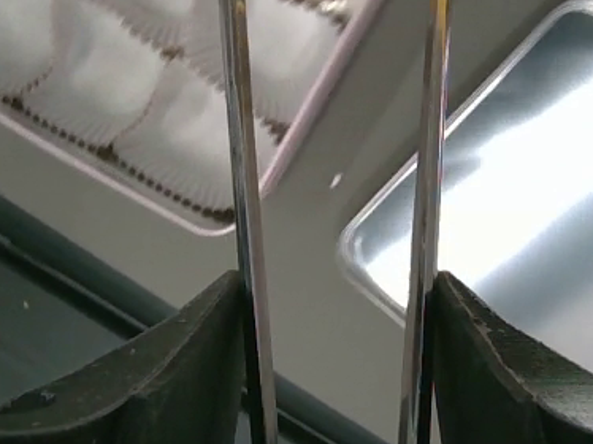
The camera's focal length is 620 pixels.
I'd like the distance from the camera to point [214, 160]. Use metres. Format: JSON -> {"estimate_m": 0.310}
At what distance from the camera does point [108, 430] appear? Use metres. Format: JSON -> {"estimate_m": 0.063}
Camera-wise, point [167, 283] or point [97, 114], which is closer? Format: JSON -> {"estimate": "point [97, 114]"}
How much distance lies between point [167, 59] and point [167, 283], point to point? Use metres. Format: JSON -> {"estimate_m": 0.137}
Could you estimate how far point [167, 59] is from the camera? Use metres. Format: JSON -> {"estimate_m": 0.288}
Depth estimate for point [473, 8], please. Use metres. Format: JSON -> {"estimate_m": 0.287}
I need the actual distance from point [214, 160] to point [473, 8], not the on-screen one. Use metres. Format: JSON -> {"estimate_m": 0.146}
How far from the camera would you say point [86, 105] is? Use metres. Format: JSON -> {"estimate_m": 0.303}
